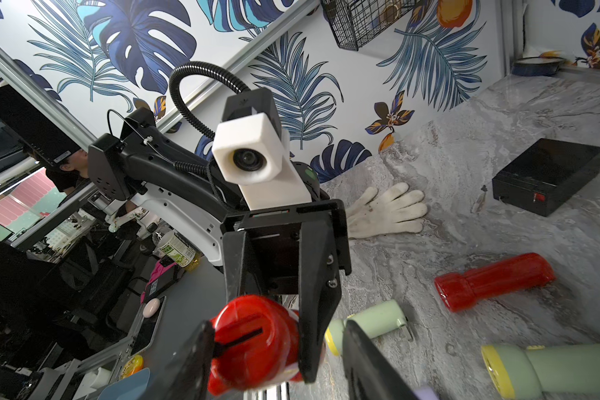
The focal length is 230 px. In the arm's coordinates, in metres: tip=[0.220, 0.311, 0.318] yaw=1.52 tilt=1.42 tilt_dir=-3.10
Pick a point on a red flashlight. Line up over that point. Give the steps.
Red flashlight: pixel (522, 272)
Where the gripper would land: (284, 338)
Error right in the picture ≈ 0.190 m
Error up in the picture ≈ 0.142 m
Picture right, in the arm's axes = (cos(yaw), sin(yaw)) = (cos(1.52), sin(1.52)) = (0.051, 0.999)
Picture up, in the arm's axes = (-sin(yaw), cos(yaw)) = (-0.999, 0.051)
Move = error right × picture right + error up × picture up = 0.190 × (0.051, 0.999) + 0.142 × (-0.999, 0.051) = (-0.132, 0.197) m
Target = tip + move = (0.220, 0.311) + (-0.132, 0.197) = (0.088, 0.508) m
Length of the move = √((-0.132)² + 0.197²) = 0.237 m
Already lined up (within 0.02 m)? 0.237 ≥ 0.02, so no
